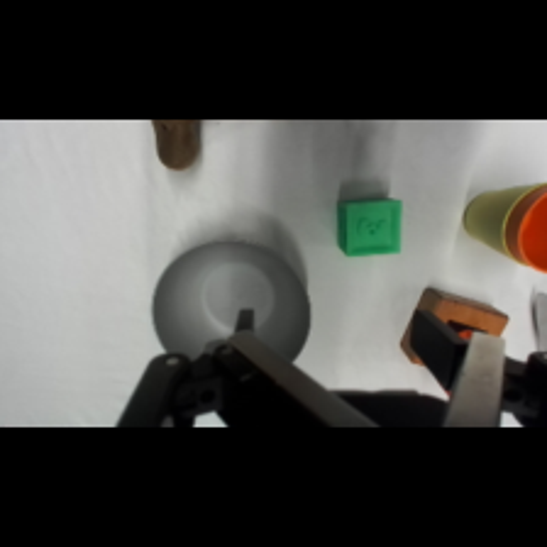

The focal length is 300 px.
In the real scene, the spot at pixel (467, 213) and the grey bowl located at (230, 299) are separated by 0.299 m, point to point.
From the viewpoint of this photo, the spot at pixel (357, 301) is 0.378 m away.
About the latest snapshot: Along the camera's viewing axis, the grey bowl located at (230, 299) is 0.377 m out.
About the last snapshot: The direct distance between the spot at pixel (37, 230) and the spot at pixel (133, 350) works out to 0.188 m.
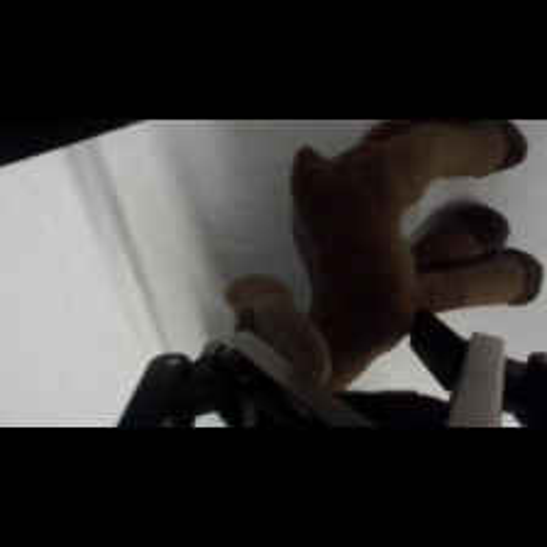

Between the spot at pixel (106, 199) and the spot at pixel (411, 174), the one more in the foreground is the spot at pixel (411, 174).
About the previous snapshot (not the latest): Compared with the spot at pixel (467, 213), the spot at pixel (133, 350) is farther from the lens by 0.060 m.
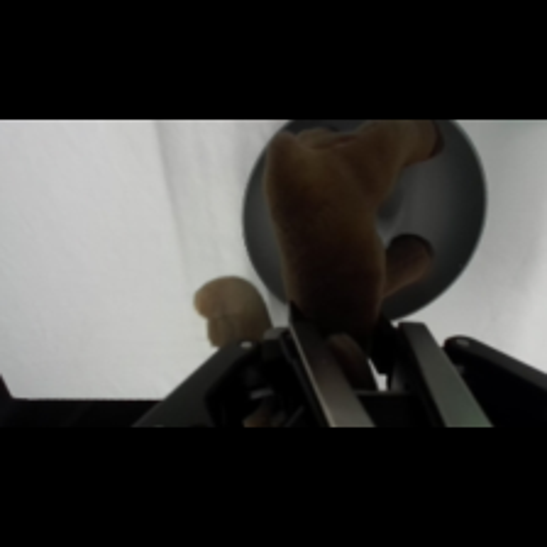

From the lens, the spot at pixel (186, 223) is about 0.295 m away.
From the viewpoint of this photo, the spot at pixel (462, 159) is 0.203 m away.
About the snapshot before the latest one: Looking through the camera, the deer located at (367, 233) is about 0.129 m away.
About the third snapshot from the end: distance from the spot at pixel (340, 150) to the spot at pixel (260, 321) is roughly 0.226 m
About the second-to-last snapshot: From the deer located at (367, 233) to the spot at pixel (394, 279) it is 0.024 m.
